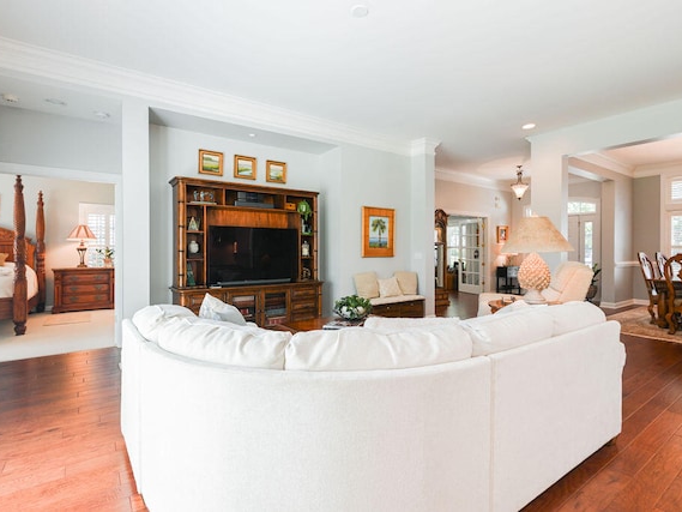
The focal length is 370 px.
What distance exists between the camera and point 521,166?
7406mm

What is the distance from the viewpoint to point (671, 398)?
2806 millimetres

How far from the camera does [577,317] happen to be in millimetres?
1869

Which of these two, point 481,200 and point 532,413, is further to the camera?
point 481,200

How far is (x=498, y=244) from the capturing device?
29.8 feet

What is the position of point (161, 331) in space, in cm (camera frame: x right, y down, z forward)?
(-77, 32, 158)

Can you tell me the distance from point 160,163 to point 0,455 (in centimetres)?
324

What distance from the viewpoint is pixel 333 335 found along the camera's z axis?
1300 mm

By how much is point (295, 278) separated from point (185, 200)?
175cm

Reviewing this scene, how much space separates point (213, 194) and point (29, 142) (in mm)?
1900

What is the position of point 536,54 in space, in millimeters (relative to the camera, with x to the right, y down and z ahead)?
(1705, -1756, 3166)

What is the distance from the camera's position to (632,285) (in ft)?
25.2

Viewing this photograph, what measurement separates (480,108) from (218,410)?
14.6ft

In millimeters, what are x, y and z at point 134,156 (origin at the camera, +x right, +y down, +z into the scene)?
(-2032, -982, 3655)

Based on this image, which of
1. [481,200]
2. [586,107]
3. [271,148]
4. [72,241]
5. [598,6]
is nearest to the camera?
[598,6]

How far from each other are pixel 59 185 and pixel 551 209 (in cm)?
839

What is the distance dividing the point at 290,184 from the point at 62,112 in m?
2.70

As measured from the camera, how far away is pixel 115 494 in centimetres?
178

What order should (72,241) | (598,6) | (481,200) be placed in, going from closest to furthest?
1. (598,6)
2. (72,241)
3. (481,200)

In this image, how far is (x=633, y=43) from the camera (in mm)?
2987

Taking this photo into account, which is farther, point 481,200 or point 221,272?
point 481,200

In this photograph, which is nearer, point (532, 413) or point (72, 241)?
point (532, 413)

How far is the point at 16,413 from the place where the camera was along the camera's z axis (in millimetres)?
2674
